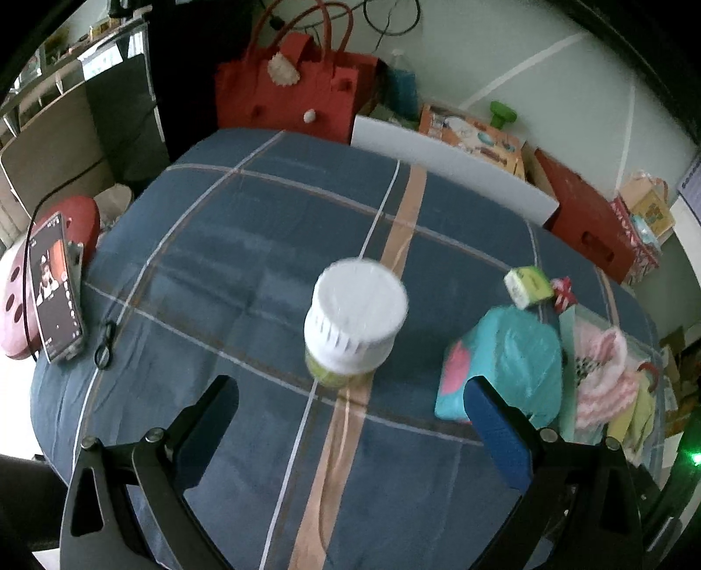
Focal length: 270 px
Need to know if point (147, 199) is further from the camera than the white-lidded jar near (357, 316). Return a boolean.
true
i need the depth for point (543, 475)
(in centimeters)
4.7 cm
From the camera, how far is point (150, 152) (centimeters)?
41.0 cm
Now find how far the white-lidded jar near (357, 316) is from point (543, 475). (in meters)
0.106 m
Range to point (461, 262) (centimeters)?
28.9 cm
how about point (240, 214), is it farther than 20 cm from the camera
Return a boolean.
true
